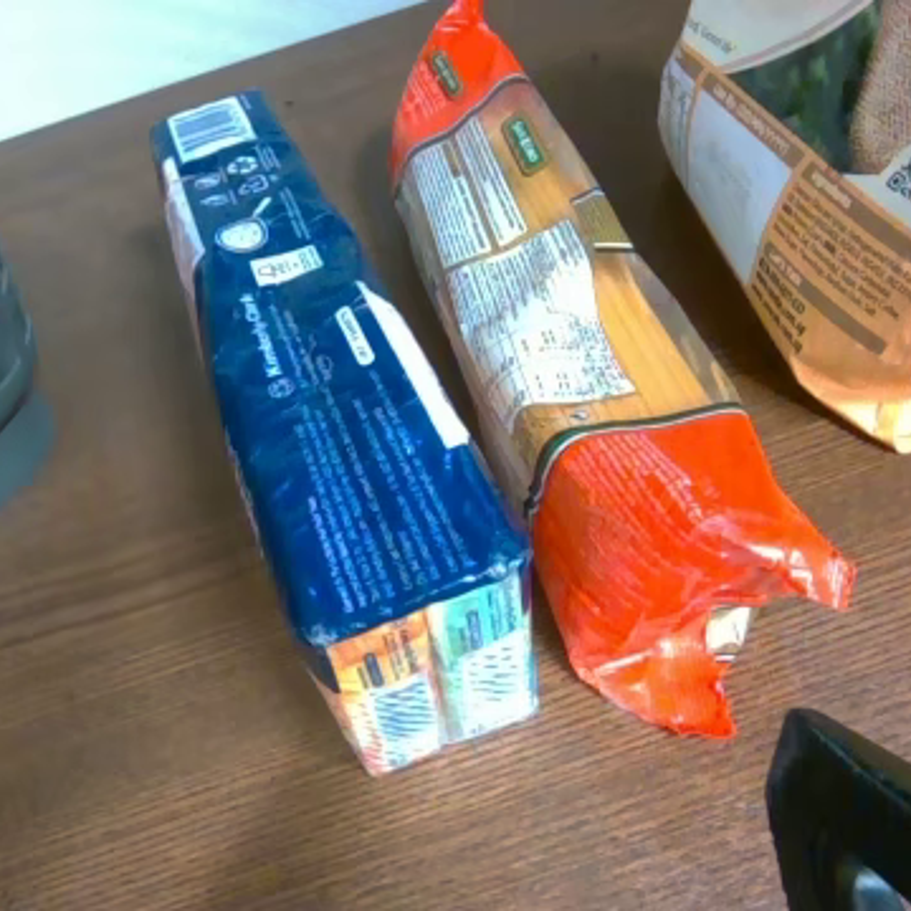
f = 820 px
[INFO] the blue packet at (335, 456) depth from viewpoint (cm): 20.4
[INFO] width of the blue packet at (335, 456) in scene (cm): 5.7
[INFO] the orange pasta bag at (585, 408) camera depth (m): 0.226
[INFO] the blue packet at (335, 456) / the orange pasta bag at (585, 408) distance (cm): 7.3
